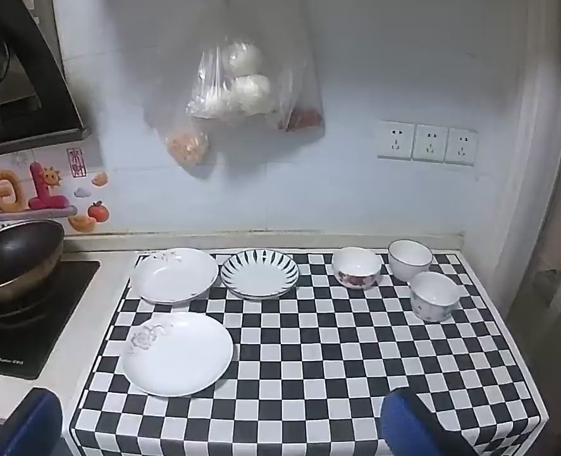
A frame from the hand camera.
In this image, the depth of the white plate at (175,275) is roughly 36.4 inches.
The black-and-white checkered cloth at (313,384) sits 25.7 inches from the camera.
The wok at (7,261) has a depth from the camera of 32.7 inches.
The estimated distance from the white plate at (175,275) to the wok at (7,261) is 18.2 inches.
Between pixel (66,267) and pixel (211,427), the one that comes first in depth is pixel (211,427).
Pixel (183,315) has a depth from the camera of 30.5 inches.
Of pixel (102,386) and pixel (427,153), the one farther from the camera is pixel (427,153).
